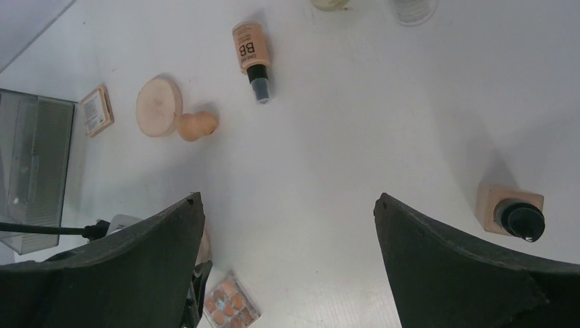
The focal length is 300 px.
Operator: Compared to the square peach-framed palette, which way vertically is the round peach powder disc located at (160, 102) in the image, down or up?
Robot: up
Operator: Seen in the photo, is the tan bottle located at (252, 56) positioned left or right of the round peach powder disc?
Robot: right
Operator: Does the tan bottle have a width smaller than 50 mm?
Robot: yes
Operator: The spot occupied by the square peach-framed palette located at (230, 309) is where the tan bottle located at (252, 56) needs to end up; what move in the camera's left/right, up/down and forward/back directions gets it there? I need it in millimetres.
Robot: 35 mm left / 314 mm down / 45 mm forward
